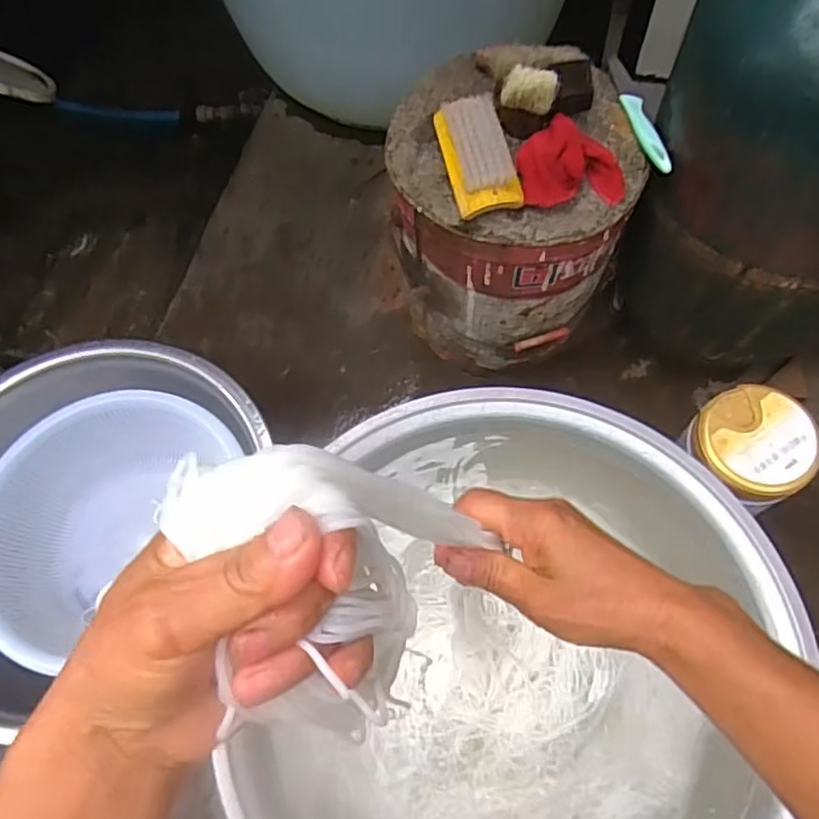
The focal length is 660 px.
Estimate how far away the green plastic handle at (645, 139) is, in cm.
67.8
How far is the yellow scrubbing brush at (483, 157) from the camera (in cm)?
64.6
